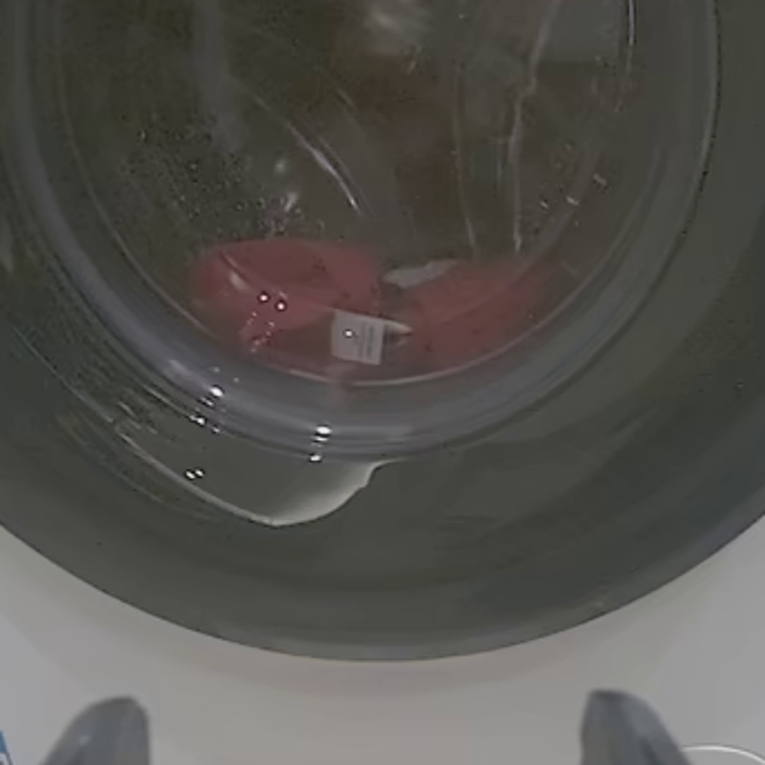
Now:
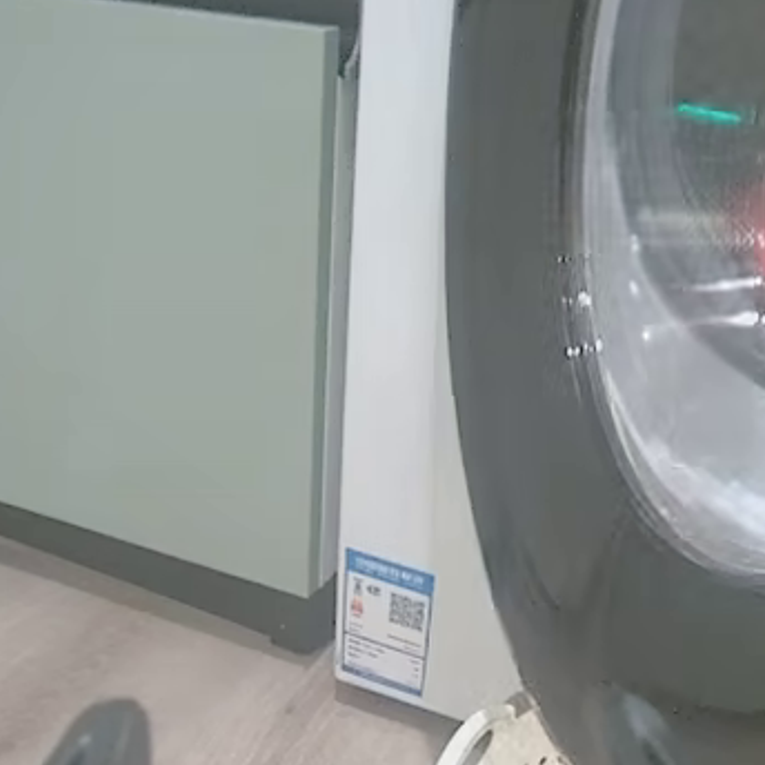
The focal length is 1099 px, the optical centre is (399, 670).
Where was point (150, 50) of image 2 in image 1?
out of view
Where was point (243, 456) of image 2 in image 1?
out of view
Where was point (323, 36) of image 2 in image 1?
out of view
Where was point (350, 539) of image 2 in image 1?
out of view
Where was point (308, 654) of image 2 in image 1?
out of view
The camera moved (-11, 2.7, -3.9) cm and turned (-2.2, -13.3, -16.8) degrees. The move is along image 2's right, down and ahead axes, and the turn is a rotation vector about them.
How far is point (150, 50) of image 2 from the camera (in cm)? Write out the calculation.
In image 1: out of view, so can't triangulate
Estimated depth ≈ 64.9 cm
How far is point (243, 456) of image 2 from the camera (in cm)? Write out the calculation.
In image 1: out of view, so can't triangulate
Estimated depth ≈ 79.2 cm
